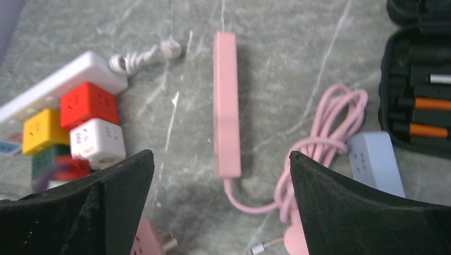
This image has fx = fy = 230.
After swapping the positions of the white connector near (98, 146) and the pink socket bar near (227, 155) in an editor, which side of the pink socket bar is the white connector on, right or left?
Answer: right
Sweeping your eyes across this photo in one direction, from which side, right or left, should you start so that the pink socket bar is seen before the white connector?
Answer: right
